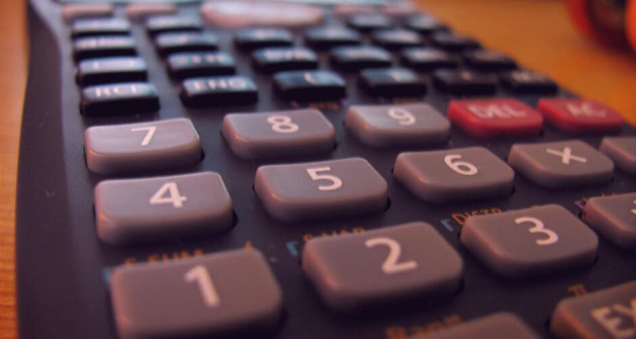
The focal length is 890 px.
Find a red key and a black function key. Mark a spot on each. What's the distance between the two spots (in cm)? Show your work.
Red key: at (495, 118), depth: about 10.2 cm
Black function key: at (119, 99), depth: about 9.3 cm
Offset in the image plane: about 4.1 cm
Depth offset = 10.2 - 9.3 = 0.9 cm
Total distance = sqrt(offset in the image plane^2 + depth offset^2) = sqrt(4.1^2 + 0.9^2) = 4.2 cm
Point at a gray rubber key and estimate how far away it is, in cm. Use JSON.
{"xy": [381, 266], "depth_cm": 7.1}
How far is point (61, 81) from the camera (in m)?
0.10
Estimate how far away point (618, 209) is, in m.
0.08
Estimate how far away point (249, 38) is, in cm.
11.8
